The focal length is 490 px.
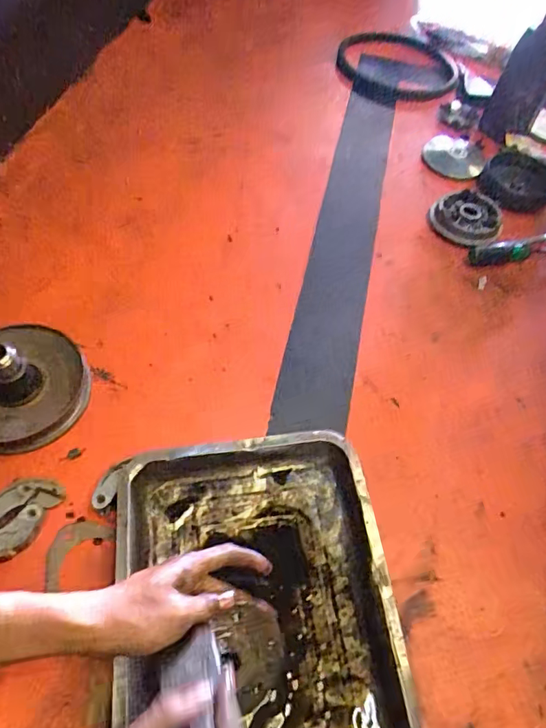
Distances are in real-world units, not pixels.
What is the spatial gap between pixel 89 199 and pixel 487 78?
102.9 cm

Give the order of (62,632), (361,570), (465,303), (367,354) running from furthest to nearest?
(465,303), (367,354), (361,570), (62,632)

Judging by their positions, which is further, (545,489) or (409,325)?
(409,325)

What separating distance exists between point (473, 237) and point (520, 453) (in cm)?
38.6

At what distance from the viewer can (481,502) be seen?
57.0 centimetres

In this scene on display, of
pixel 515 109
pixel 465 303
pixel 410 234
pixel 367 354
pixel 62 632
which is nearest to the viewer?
pixel 62 632

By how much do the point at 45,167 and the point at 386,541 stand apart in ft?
2.588

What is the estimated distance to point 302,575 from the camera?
0.506 m

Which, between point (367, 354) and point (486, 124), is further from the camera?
point (486, 124)

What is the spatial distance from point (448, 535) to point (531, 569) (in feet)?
0.295

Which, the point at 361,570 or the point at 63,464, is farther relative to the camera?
the point at 63,464

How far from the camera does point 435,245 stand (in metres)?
0.820

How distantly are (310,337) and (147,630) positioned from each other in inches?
17.05

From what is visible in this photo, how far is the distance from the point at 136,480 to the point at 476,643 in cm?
38.7

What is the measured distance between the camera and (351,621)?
0.480m

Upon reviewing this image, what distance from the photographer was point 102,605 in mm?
367

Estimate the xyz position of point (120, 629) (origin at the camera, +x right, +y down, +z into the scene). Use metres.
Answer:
(-0.112, 0.195, 0.359)

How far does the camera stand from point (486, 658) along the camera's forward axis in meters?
0.480

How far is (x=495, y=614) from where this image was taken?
503 mm

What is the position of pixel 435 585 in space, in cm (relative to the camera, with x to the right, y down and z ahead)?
(17.2, 23.5, 51.7)

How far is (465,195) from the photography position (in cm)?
86.1

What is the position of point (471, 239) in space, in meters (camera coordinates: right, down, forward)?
(0.330, -0.206, 0.811)

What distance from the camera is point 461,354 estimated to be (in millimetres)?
692
